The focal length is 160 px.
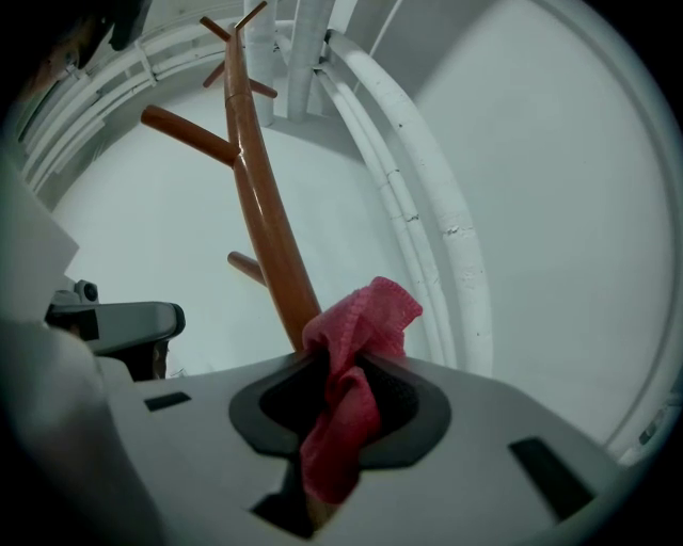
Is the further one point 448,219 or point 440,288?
point 440,288

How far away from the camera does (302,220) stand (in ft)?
2.23

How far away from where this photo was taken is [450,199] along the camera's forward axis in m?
0.30

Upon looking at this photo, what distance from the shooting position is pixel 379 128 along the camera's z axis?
0.63 metres

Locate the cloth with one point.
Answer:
(336,427)

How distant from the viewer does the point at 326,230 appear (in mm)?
707

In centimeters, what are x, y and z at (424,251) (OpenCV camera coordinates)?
(23.0, -6.1, 43.0)

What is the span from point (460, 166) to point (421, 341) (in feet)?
2.59

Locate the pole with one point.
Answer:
(263,213)

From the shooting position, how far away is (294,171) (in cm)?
68.4

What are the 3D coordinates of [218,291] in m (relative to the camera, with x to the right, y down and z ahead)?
(-0.511, 0.078, 0.555)

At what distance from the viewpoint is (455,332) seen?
1.404ft

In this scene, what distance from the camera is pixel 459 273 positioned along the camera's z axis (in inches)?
13.53

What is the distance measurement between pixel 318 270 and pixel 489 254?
597mm

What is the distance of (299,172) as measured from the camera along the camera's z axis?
0.69 m

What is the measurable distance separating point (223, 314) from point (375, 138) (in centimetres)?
84.6

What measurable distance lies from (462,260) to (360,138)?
0.52m

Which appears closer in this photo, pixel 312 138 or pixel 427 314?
pixel 427 314

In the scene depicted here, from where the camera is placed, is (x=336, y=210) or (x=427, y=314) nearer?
(x=427, y=314)
